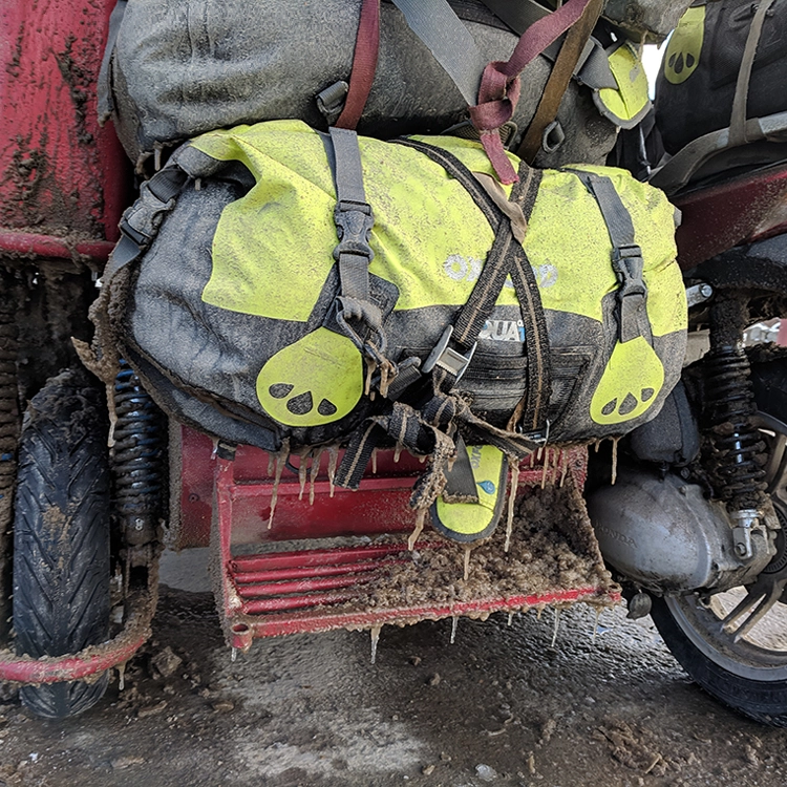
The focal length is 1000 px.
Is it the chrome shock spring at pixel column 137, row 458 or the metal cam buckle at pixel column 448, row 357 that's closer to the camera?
The nearer one is the metal cam buckle.
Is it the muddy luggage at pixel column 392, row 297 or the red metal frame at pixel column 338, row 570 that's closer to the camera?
The nearer one is the muddy luggage.
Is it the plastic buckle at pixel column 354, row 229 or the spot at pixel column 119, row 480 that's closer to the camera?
The nearer one is the plastic buckle at pixel column 354, row 229.
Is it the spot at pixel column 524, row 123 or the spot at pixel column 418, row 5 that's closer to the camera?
The nearer one is the spot at pixel column 418, row 5.
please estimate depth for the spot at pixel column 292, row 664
It's about 143.5 cm away.
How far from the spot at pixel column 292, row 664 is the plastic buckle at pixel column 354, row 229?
Around 73.8 cm.
